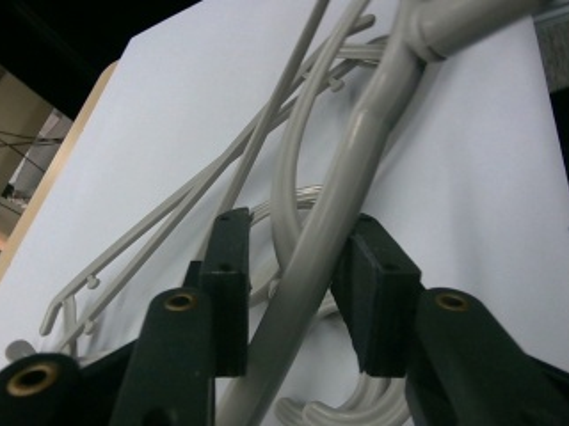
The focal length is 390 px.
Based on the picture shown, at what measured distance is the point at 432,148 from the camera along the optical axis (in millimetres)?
230

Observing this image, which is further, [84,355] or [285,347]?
[84,355]

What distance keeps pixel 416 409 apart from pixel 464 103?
211mm

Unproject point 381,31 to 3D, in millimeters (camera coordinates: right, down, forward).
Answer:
(76, -144, 307)

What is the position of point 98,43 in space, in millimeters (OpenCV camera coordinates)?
(-622, -568, 1239)

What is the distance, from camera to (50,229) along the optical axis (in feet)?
1.322

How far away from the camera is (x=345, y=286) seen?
9.2cm

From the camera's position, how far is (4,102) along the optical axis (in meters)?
1.469

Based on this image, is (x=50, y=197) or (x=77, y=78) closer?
(x=50, y=197)

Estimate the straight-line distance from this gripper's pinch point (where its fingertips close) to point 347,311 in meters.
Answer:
0.030

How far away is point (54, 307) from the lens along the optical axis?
27.9 centimetres

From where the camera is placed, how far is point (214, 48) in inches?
17.02

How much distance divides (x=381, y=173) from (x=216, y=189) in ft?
0.430

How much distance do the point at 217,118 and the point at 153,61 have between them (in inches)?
8.58

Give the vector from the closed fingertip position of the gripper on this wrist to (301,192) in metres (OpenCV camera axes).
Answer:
(0.007, -0.019, 0.124)

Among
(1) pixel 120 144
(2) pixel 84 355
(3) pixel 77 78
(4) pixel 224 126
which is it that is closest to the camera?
(2) pixel 84 355

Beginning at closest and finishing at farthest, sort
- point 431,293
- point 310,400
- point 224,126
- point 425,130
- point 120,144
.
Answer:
point 431,293 < point 310,400 < point 425,130 < point 224,126 < point 120,144

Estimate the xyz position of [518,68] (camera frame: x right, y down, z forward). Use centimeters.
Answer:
(13.5, -8.4, 23.1)

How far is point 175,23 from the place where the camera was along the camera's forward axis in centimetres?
53.3

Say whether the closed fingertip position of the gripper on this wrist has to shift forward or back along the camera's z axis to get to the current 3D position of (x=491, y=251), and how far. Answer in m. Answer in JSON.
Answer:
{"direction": "forward", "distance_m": 0.072}

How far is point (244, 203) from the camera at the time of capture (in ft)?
0.922

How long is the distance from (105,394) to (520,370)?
2.55 inches

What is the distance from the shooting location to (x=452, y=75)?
9.91 inches

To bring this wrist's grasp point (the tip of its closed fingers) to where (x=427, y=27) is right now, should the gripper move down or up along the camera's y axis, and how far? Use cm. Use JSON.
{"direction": "up", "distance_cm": 5.1}

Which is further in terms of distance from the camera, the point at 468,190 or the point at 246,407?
the point at 468,190

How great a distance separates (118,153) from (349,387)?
1.161ft
